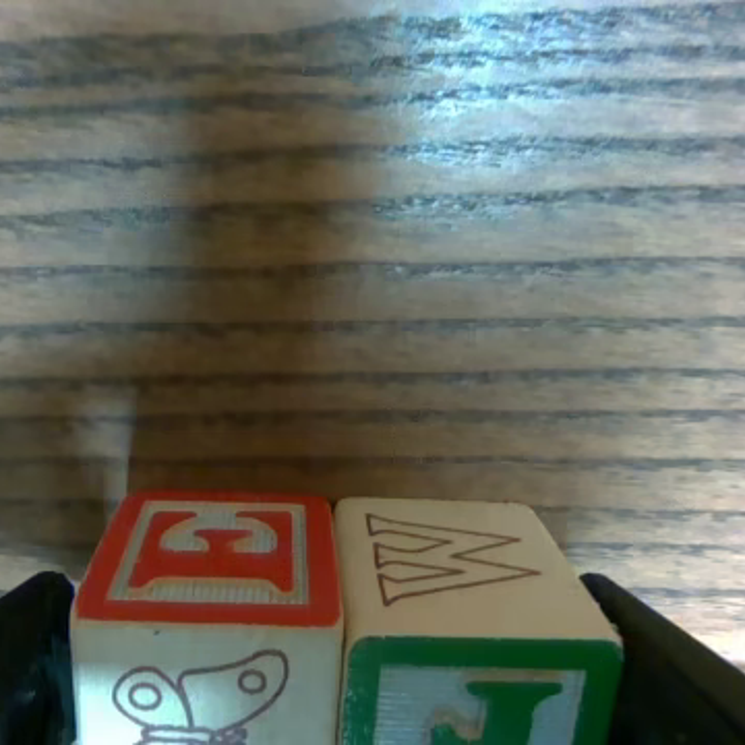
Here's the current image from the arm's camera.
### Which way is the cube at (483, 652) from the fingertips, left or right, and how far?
right by 2.0 centimetres

